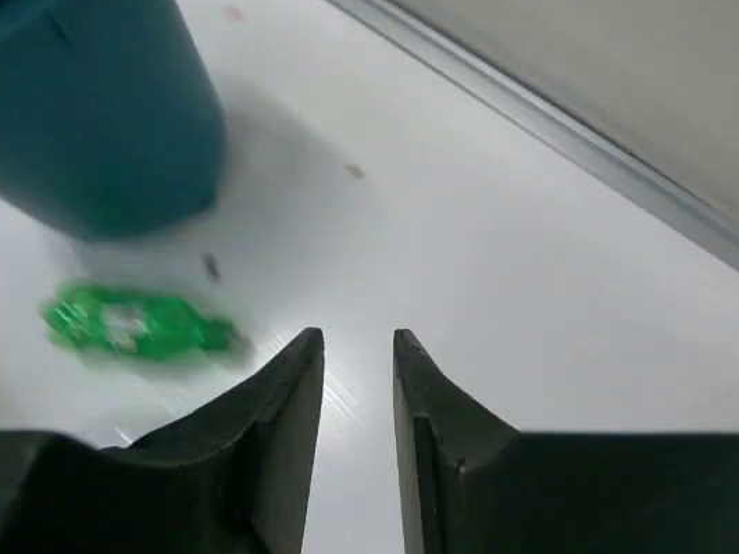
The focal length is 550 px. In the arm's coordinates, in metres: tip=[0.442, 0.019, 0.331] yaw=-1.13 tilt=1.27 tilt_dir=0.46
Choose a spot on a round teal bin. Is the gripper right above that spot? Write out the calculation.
Round teal bin: at (70, 100)
Where the gripper would land: (395, 448)
Gap right in the image ≈ -0.198 m
Gap up in the image ≈ 0.191 m
Image right, in the arm's axes = (cos(yaw), sin(yaw)) = (cos(-1.13), sin(-1.13)) = (0.427, -0.904)
Image up, in the arm's axes = (-sin(yaw), cos(yaw)) = (0.904, 0.427)
Move = gap right × image right + gap up × image up = -0.198 × (0.427, -0.904) + 0.191 × (0.904, 0.427) = (0.088, 0.261) m
New position = tip + move = (0.442, 0.019) + (0.088, 0.261) = (0.530, 0.280) m
Length of the move = √(0.088² + 0.261²) = 0.275 m
Lined up (within 0.02 m)? 0.275 ≥ 0.02, so no
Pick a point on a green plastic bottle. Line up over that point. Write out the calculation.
Green plastic bottle: at (129, 322)
Where the gripper would land: (395, 448)
Gap right in the image ≈ -0.212 m
Gap up in the image ≈ 0.091 m
Image right, in the arm's axes = (cos(yaw), sin(yaw)) = (cos(-1.13), sin(-1.13)) = (0.427, -0.904)
Image up, in the arm's axes = (-sin(yaw), cos(yaw)) = (0.904, 0.427)
Move = gap right × image right + gap up × image up = -0.212 × (0.427, -0.904) + 0.091 × (0.904, 0.427) = (-0.008, 0.231) m
New position = tip + move = (0.442, 0.019) + (-0.008, 0.231) = (0.434, 0.250) m
Length of the move = √((-0.008)² + 0.231²) = 0.231 m
Already lined up (within 0.02 m)? 0.231 ≥ 0.02, so no
